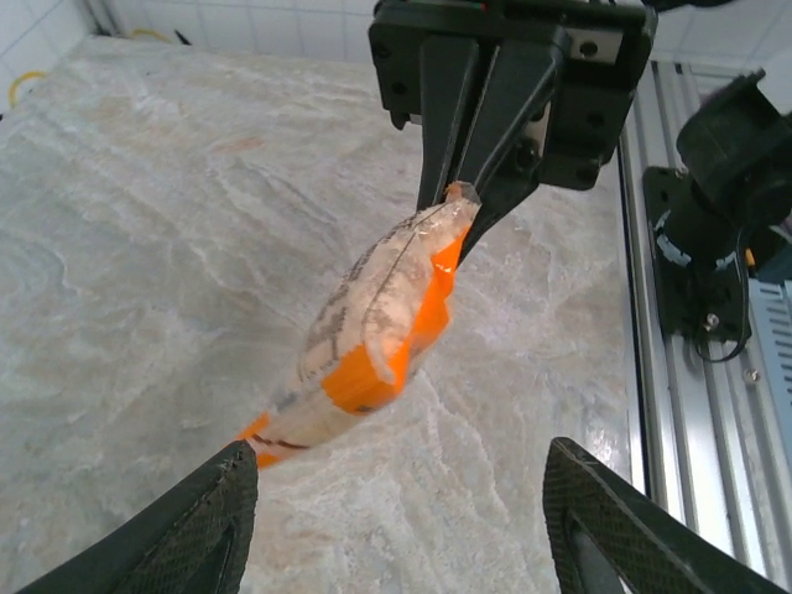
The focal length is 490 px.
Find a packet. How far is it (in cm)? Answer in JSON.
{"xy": [378, 327], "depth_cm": 10.3}
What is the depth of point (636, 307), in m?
0.425
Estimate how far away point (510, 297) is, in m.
0.425
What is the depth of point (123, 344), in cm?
40.1
